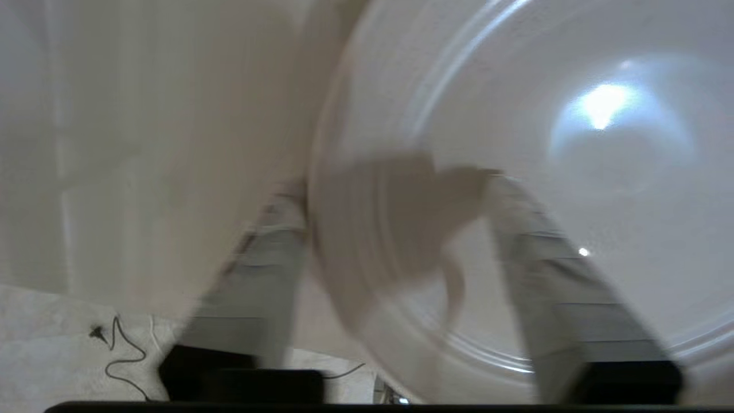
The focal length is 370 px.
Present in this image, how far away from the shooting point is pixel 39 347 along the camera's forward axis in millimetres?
1430

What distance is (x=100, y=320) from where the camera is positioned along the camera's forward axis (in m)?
1.36

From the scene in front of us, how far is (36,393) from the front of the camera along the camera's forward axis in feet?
5.06

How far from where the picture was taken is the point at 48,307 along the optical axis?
4.420 ft

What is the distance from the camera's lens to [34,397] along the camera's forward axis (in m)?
1.55

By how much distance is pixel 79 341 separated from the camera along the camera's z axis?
1413 millimetres

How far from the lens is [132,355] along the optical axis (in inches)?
56.47

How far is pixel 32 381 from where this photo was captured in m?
1.51
